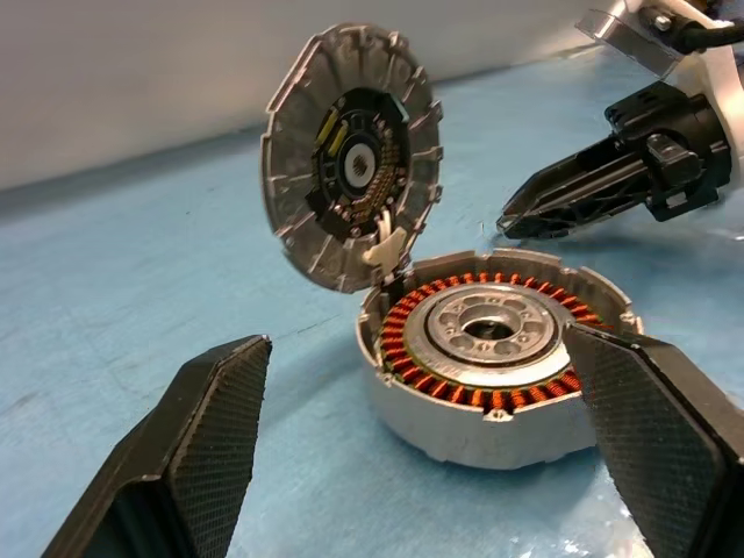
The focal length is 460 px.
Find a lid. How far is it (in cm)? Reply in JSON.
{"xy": [350, 142], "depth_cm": 15.7}
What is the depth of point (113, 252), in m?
0.31
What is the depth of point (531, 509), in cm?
13.2
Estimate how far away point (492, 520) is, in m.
0.13
